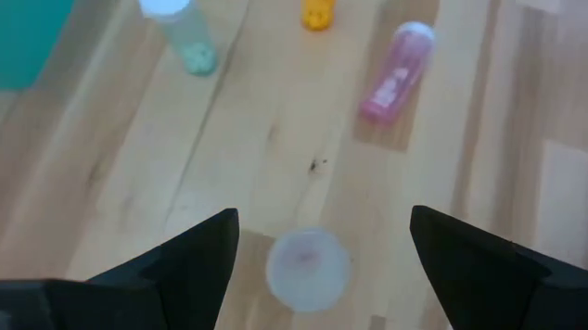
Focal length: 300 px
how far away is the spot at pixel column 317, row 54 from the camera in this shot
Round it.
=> 21 cm
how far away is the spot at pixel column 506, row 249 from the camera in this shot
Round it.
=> 7 cm
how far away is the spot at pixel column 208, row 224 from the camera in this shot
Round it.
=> 9 cm
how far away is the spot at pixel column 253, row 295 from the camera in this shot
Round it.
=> 18 cm
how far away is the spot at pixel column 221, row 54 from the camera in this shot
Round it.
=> 21 cm
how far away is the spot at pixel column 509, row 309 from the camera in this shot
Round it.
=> 6 cm
